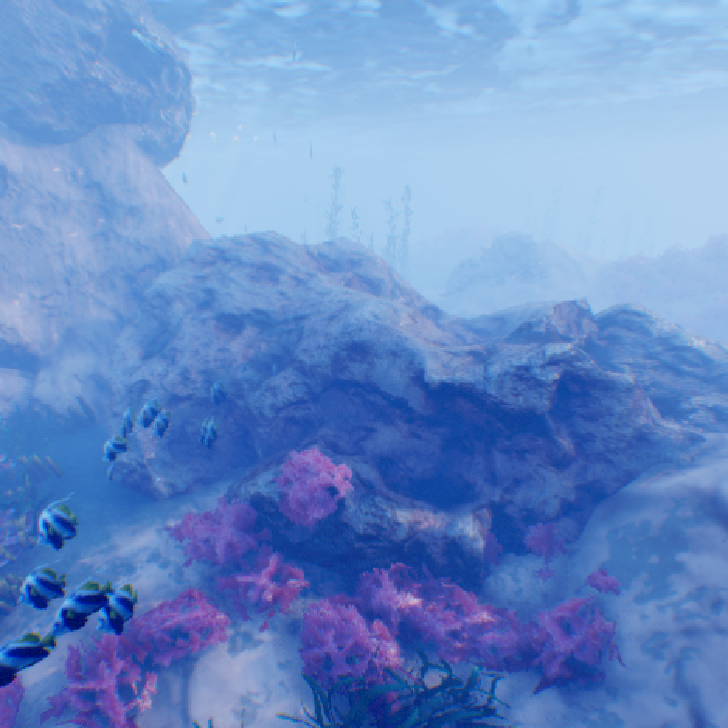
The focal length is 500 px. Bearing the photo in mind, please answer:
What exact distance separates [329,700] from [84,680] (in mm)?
3042

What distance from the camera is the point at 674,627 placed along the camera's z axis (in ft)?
20.9

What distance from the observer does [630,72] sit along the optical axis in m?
27.8

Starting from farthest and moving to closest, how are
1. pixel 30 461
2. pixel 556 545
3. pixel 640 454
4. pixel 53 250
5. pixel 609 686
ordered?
pixel 53 250, pixel 30 461, pixel 640 454, pixel 556 545, pixel 609 686

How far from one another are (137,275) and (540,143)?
5537 cm

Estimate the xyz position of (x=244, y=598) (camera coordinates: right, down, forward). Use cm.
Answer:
(-185, 364, 741)

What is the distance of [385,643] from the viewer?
6.63 metres

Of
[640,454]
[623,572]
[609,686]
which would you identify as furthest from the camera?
[640,454]

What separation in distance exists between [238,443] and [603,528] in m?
7.23

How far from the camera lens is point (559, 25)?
20.4m

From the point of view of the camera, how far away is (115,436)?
7.37 metres

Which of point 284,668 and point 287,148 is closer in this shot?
point 284,668

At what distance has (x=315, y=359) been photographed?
10459 millimetres

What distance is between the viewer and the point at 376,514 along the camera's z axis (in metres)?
7.95

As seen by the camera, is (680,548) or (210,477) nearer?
(680,548)

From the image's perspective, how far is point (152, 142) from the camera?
56.0ft

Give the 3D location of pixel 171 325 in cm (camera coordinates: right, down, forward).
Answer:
(-481, -92, 1234)

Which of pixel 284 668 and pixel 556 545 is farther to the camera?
pixel 556 545

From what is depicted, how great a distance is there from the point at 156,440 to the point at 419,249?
39228 millimetres

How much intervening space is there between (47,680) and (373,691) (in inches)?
177

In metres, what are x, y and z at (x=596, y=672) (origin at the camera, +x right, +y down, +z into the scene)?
(3.13, 4.17, 6.49)

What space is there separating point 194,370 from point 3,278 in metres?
6.41

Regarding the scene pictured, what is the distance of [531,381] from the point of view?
855cm
